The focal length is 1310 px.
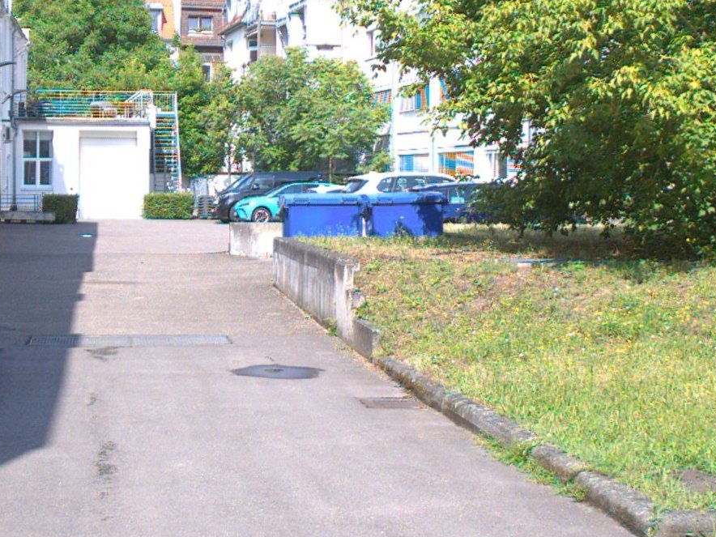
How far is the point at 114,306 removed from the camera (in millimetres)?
17013

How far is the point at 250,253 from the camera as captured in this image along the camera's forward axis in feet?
88.8

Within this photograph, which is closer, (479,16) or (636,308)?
(636,308)

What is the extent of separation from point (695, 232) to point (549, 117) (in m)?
3.32

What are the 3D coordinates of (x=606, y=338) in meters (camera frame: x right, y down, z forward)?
(2.10, 0.56, 11.45)

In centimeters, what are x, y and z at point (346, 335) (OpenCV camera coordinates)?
(-13, 67, 1389)

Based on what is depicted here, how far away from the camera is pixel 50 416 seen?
9.09 m

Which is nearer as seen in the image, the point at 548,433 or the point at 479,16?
the point at 548,433

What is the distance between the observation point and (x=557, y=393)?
9.41 meters

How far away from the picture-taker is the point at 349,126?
197ft

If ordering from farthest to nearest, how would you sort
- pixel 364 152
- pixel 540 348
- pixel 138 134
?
1. pixel 364 152
2. pixel 138 134
3. pixel 540 348

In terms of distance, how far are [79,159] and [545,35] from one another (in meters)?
44.5

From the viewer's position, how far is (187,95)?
6677 cm

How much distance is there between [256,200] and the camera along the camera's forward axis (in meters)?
47.3

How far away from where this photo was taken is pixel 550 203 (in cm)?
1717

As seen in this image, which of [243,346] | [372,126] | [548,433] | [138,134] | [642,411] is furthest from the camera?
[372,126]

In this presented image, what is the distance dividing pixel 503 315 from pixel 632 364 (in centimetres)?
194

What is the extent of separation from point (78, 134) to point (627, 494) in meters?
50.1

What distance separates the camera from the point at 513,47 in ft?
47.0

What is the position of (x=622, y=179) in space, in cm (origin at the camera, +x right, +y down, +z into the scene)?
(299, -97, 1519)

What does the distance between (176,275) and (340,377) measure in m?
11.3

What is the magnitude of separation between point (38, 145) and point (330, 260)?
4220 cm

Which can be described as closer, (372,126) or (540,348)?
(540,348)
